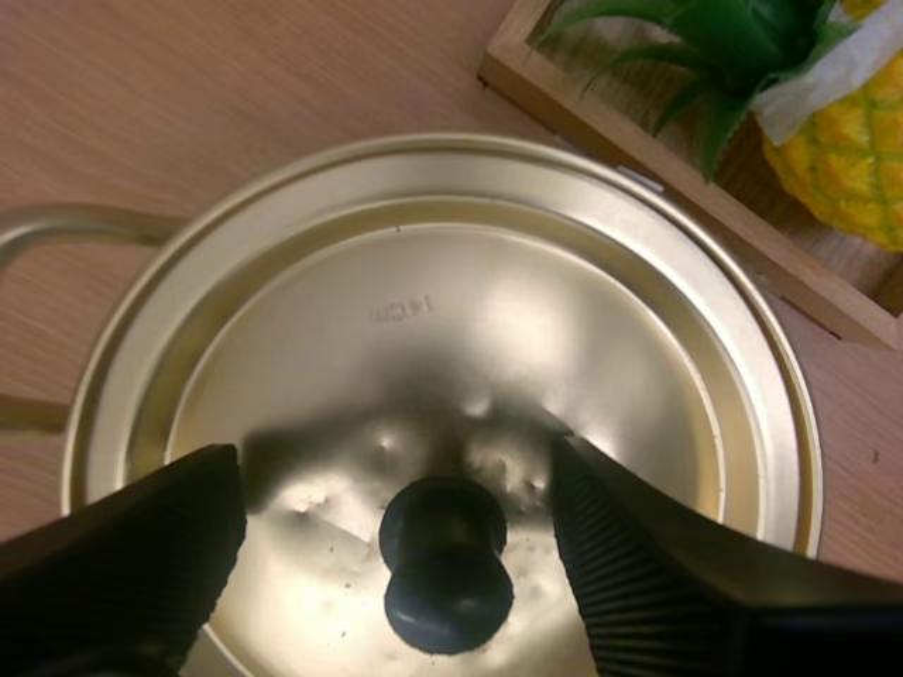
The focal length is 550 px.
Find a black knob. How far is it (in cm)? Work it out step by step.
Pixel: (442, 563)
Opposite edges: (390, 570), (501, 559)
Apparent size = sqrt((501 - 390)^2 + (570 - 559)^2) = 112 px
Real size: about 2.2 cm
Distance from the camera = focal length * real size / apparent size = 550 * 2.2 / 112 = 10.8 cm
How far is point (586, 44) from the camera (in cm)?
17.0
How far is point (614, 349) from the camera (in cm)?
13.5
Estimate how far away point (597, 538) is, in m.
0.10
